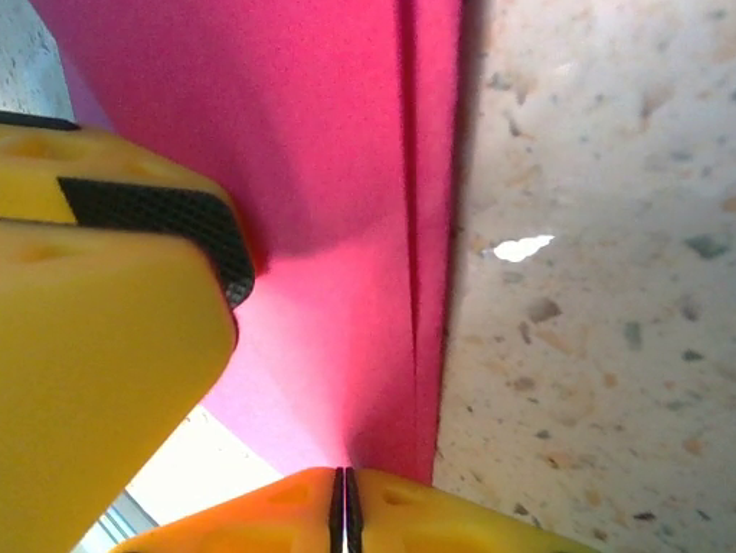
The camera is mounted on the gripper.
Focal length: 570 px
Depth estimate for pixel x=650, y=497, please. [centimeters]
Approx. 5.6 centimeters
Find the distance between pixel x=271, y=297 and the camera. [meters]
Approx. 0.086 meters
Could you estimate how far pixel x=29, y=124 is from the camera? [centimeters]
Approx. 8.5 centimeters
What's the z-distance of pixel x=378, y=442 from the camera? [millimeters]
Approx. 83 millimeters
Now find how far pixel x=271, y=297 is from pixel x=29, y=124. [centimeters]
Approx. 4.7 centimeters
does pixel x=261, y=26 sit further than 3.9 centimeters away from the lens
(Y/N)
Y
